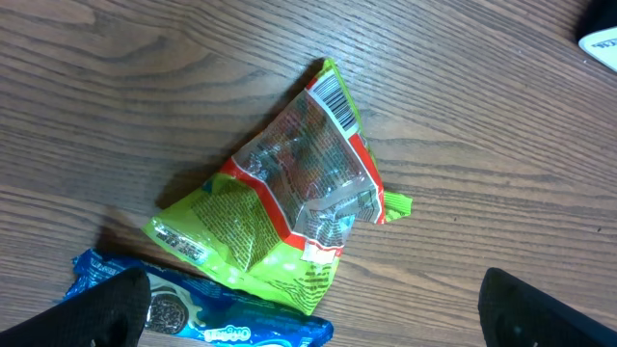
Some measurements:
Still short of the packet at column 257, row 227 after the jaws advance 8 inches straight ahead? No
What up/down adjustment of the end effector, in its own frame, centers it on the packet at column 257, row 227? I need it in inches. down: 1.9
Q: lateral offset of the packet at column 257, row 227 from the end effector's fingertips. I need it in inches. left: 1.3
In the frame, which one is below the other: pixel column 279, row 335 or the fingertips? Pixel column 279, row 335
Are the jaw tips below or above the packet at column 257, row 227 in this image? Below
